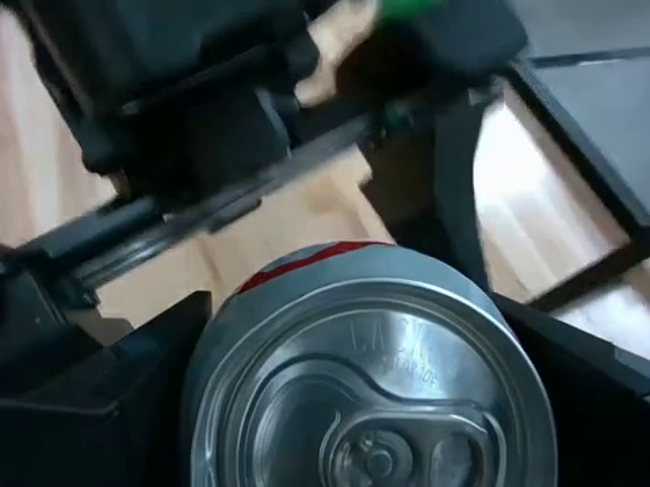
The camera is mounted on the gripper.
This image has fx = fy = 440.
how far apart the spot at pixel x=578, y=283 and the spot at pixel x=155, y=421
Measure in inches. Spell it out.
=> Eight inches
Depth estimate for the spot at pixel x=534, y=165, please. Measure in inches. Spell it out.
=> Sixteen inches
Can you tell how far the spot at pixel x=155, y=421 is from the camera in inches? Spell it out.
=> Three inches
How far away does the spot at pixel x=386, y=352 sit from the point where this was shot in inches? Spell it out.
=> Three inches
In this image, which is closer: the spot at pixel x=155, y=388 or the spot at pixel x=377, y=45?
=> The spot at pixel x=155, y=388
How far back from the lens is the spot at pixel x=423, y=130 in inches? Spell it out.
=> Five inches
